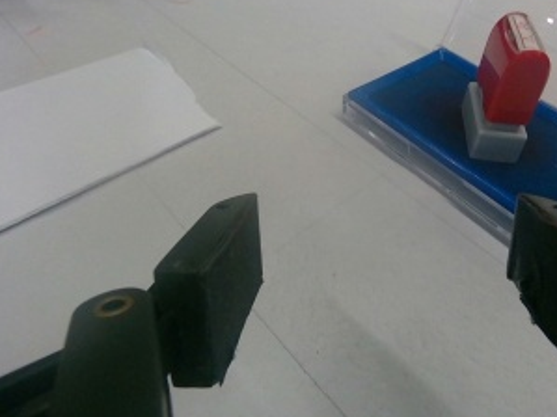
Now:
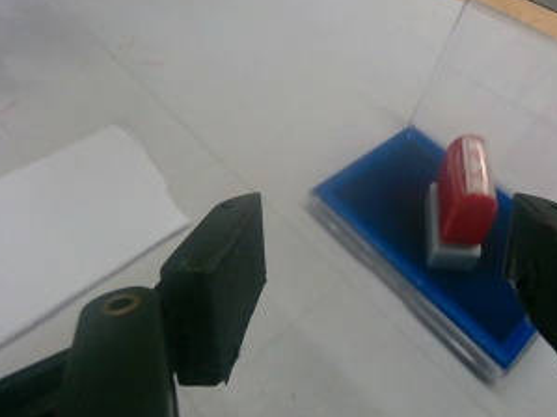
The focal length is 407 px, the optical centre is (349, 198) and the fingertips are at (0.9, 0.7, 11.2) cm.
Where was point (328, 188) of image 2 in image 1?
[364, 93]
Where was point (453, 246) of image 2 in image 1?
[499, 128]
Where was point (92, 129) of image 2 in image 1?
[118, 50]
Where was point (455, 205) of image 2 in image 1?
[502, 78]
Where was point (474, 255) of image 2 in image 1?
[520, 138]
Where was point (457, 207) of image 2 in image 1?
[506, 76]
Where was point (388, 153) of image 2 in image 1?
[421, 68]
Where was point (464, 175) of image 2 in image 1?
[514, 39]
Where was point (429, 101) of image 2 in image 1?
[459, 24]
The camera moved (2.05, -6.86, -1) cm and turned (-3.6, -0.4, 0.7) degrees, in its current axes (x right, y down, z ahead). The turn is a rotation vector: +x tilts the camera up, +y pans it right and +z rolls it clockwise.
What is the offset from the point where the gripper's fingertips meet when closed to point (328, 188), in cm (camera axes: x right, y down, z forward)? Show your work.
Match in image 1: (364, 93)
Lens distortion: small
With the camera's turn undone = (364, 93) rotated by (3.6, 0.4, -0.7) degrees = (366, 65)
Shift in y = 65 - 188 = -123 px
Pixels from centre = 65 - 198 = -133 px
Depth = (focal length * move down - pixels from centre * move ahead) / shift = (407 * (-6.86) - (-133) * (-1)) / (-123) = (-2792.02 - 133) / (-123) = -2925.02 / (-123) = 23.8 cm
Right of the camera = (x - centre x) * depth / focal length = (328 - 349) * 23.8 / 407 = -1.2 cm
Down from the camera = (y - centre y) * depth / focal length = (188 - 198) * 23.8 / 407 = -0.6 cm
From the fingertips = (right, down, depth) - fingertips = (-1.2, -0.6, 23.8) - (0.9, 0.7, 11.2) = (-2.1, -1.3, 12.6) cm
Would closing now pinch that exact spot? no
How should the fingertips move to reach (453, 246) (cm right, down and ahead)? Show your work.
Match in image 1: (499, 128)
Lens distortion: small
With the camera's turn undone = (499, 128) rotated by (3.6, 0.4, -0.7) degrees = (503, 99)
Shift in y = 99 - 246 = -147 px
Pixels from centre = 99 - 198 = -99 px
Depth = (focal length * move down - pixels from centre * move ahead) / shift = (407 * (-6.86) - (-99) * (-1)) / (-147) = (-2792.02 - 99) / (-147) = -2891.02 / (-147) = 19.7 cm
Right of the camera = (x - centre x) * depth / focal length = (453 - 349) * 19.7 / 407 = 5.0 cm
Down from the camera = (y - centre y) * depth / focal length = (246 - 198) * 19.7 / 407 = 2.3 cm
From the fingertips = (right, down, depth) - fingertips = (5.0, 2.3, 19.7) - (0.9, 0.7, 11.2) = (4.1, 1.6, 8.5) cm
Would closing now pinch that exact spot? no
